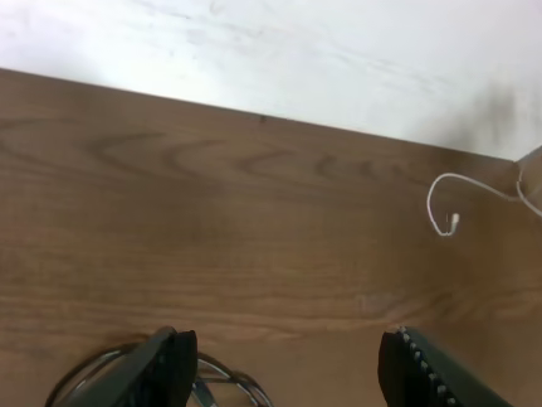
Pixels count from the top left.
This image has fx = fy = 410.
The white wall @ column 299, row 43 sits 55.0 cm from the camera.
The depth of point column 331, row 214 is 62.1 cm.
The additional distance from the camera to point column 272, row 329, beyond point column 63, row 354, is 9.6 cm.
Of the pair point column 165, row 43 and point column 429, row 246, the one farther out is point column 429, row 246.
Out of point column 374, row 53 and point column 156, row 281, the one further from the camera is point column 374, row 53.
